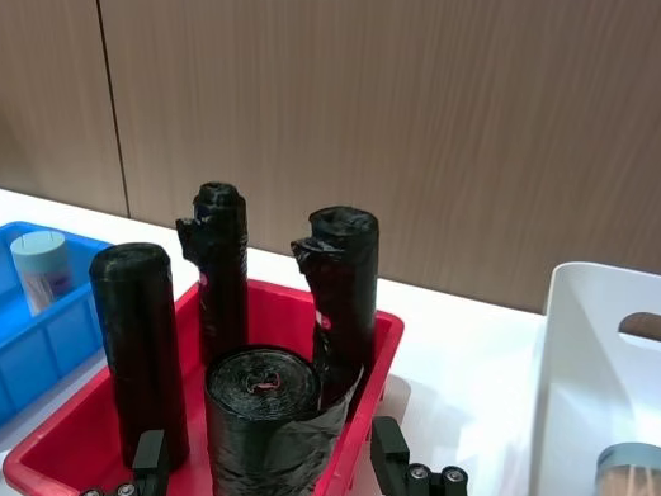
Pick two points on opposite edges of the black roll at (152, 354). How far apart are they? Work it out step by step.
Real size: about 4.1 cm
Opposite edges: (107, 360), (177, 352)
Apparent size = sqrt((177 - 107)^2 + (360 - 352)^2) = 70 px
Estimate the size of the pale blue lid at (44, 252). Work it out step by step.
Real size: about 4.8 cm
Opposite edges: (12, 252), (66, 252)
Apparent size = 66 - 12 = 54 px
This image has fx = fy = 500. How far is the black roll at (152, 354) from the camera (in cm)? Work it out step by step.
Distance = focal length * real size / apparent size = 500 * 4.1 / 70 = 29.3 cm
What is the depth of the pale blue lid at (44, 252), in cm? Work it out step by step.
Distance = focal length * real size / apparent size = 500 * 4.8 / 54 = 44.4 cm
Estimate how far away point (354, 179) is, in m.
0.544
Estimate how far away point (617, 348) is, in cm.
38.5
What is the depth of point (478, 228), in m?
0.509
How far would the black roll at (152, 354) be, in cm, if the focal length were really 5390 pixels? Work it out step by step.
Distance = focal length * real size / apparent size = 5390 * 4.1 / 70 = 315.7 cm
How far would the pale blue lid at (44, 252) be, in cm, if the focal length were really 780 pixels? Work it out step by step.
Distance = focal length * real size / apparent size = 780 * 4.8 / 54 = 69.3 cm
